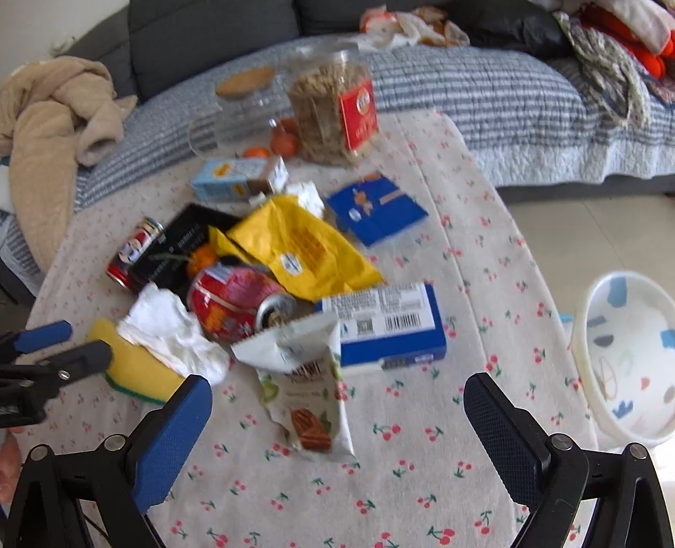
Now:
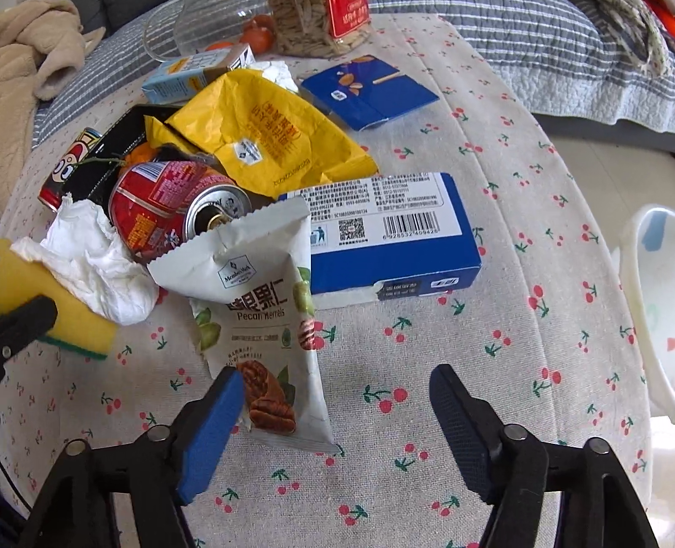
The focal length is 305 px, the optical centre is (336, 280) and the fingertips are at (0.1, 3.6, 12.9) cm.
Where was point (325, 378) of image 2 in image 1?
[348, 418]
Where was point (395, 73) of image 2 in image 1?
[397, 191]
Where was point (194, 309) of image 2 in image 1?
[260, 375]
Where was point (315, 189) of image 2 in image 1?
[340, 297]
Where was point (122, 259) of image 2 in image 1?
[201, 338]
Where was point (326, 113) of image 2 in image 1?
[346, 233]
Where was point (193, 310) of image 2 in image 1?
[258, 376]
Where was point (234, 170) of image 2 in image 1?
[283, 279]
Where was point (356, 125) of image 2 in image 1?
[367, 242]
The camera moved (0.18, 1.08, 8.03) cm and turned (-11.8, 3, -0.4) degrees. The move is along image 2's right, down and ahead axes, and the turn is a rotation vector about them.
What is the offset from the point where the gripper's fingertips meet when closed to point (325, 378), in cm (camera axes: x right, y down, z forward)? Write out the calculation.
Match in image 1: (348, 418)
Lens distortion: too large to triangulate
Depth by eye ≈ 12.8 cm
Right of the camera ≈ -0.5 cm
Down from the camera ≈ 4.3 cm
Offset = (right, down, depth) − fingertips = (-0.5, 4.3, 12.8) − (0.1, 3.6, 12.9) = (-0.6, 0.7, -0.1) cm
Between the fingers? yes
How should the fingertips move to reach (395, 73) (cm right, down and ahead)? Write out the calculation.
Match in image 1: (397, 191)
Lens distortion: too large to triangulate
Depth by eye ≈ 18.8 cm
Right of the camera ≈ 4.4 cm
Down from the camera ≈ -15.6 cm
Offset = (right, down, depth) − fingertips = (4.4, -15.6, 18.8) − (0.1, 3.6, 12.9) = (4.3, -19.2, 5.9) cm
Between the fingers? no
